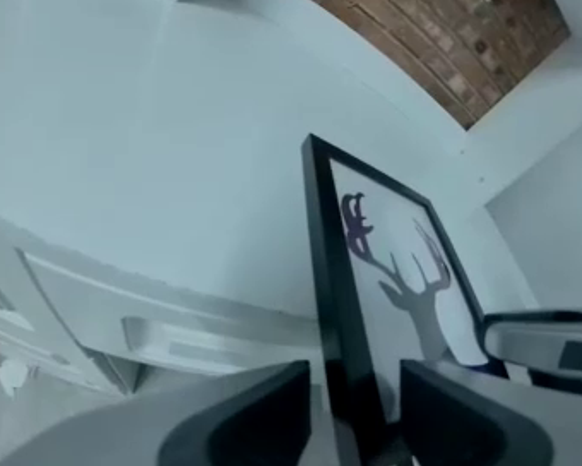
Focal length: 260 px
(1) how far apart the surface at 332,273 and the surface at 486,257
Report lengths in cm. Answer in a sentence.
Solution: The surface at 332,273 and the surface at 486,257 sit about 30.9 cm from each other.
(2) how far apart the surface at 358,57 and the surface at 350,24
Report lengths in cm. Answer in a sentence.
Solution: The surface at 358,57 and the surface at 350,24 sit about 11.0 cm from each other.
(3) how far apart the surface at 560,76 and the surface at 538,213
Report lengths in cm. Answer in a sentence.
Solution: The surface at 560,76 and the surface at 538,213 sit about 38.5 cm from each other.
